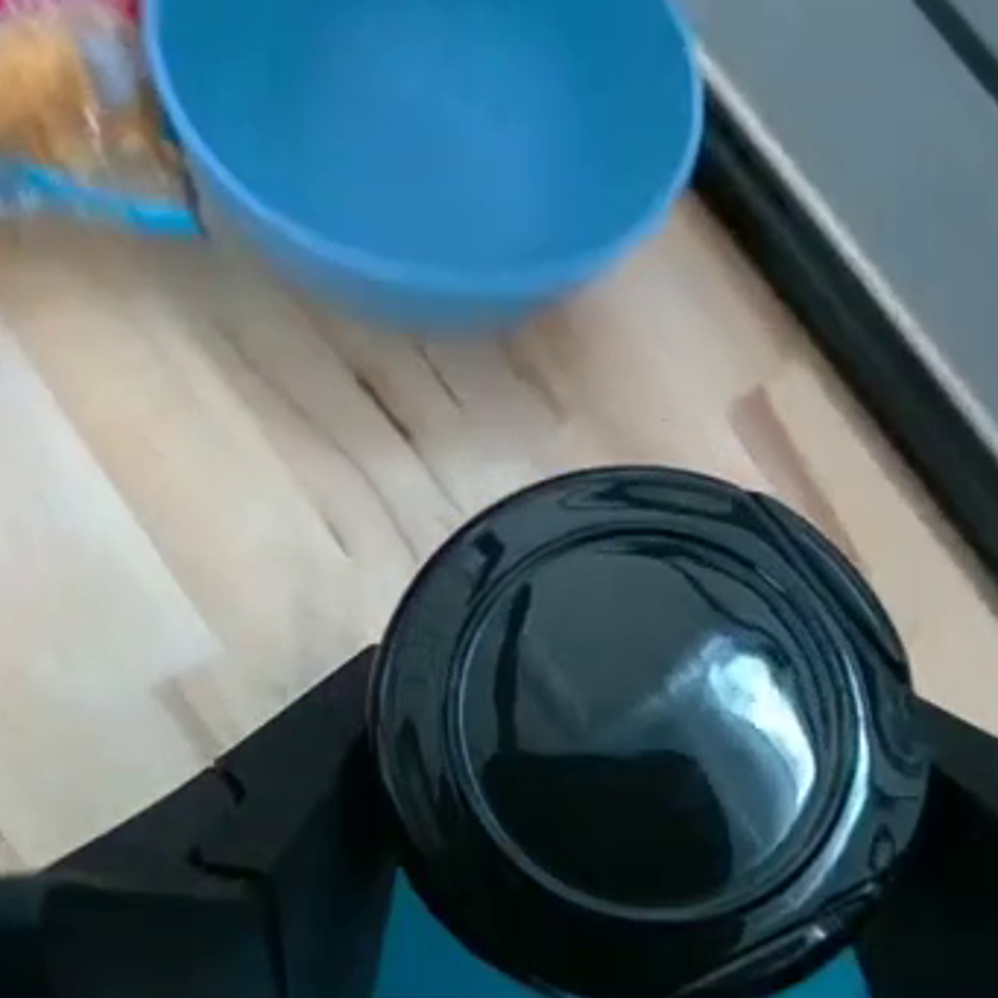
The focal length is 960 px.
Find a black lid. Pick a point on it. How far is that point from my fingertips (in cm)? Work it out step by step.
Where the fingertips would meet: at (615, 694), depth ≈ 10.9 cm
Black lid: at (645, 730), depth ≈ 7.4 cm
Ahead = object depth − fingertip depth = 7.4 − 10.9 = -3.5 cm
Right of the fingertips ≈ -0.1 cm
Down from the fingertips ≈ -0.3 cm
Distance = √(ahead² + right² + down²) = √((-3.5)² + (-0.1)² + (-0.3)²) = 3.5 cm
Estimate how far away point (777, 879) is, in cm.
7.0
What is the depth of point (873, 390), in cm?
33.9
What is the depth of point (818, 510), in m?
0.331
